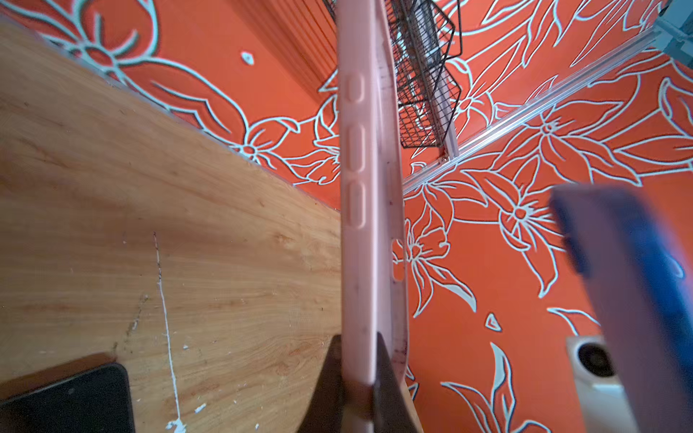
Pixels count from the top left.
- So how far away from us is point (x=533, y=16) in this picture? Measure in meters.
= 0.470
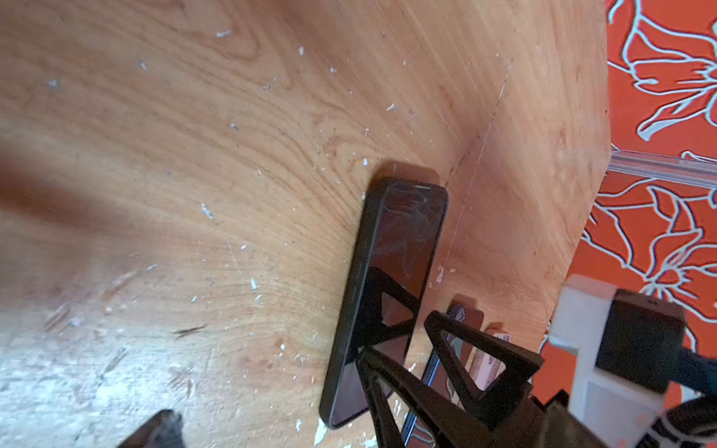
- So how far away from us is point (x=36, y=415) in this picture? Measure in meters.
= 0.110
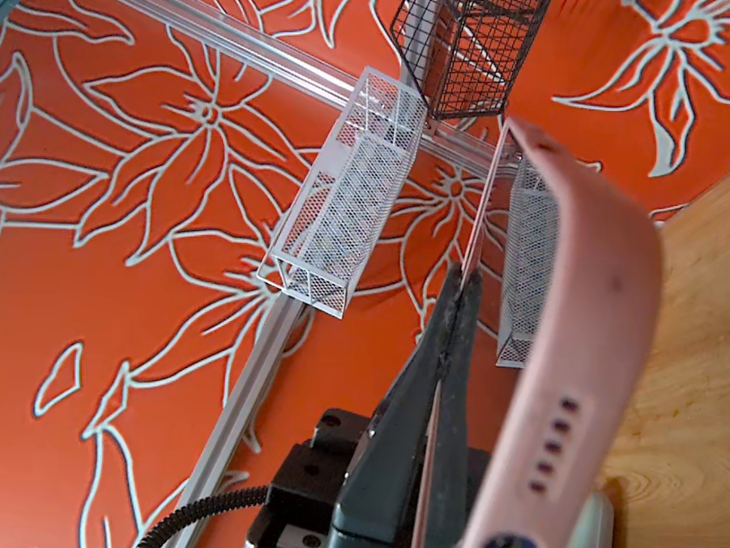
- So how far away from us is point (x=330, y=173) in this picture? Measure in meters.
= 0.630
